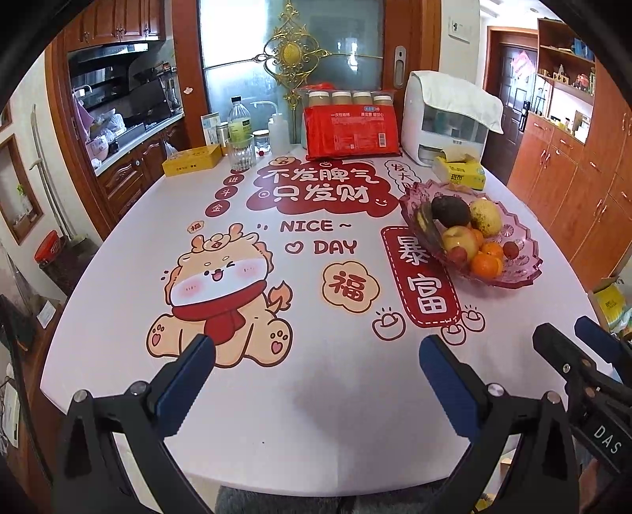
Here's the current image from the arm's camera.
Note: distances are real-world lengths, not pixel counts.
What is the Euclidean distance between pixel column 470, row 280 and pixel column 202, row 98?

approx. 91.8 cm

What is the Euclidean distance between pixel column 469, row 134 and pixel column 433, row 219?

approx. 45.1 cm

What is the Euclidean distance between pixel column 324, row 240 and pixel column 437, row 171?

approx. 44.4 cm

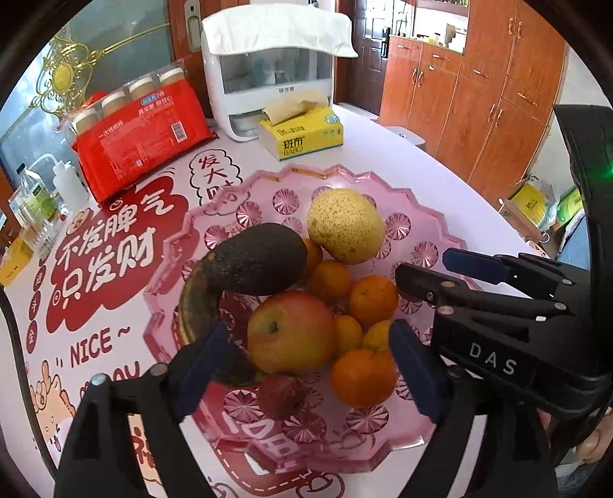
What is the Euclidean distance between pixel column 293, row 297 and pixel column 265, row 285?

approx. 2.1 cm

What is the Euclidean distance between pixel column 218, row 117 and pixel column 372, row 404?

approx. 52.2 cm

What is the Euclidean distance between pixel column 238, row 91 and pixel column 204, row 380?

approx. 44.0 cm

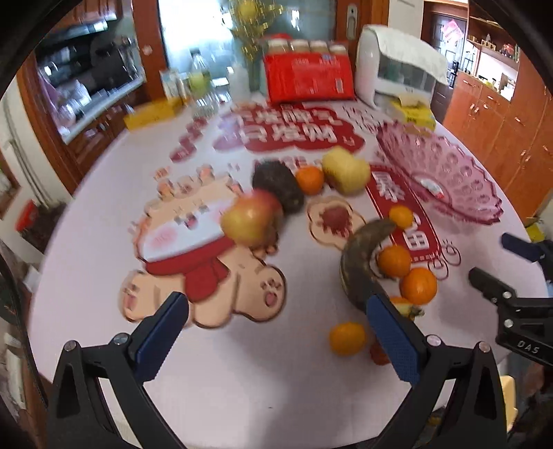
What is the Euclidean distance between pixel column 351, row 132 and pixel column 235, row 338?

approx. 46.4 cm

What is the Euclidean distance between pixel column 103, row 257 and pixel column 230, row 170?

approx. 25.3 cm

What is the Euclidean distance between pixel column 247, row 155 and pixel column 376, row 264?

approx. 28.3 cm

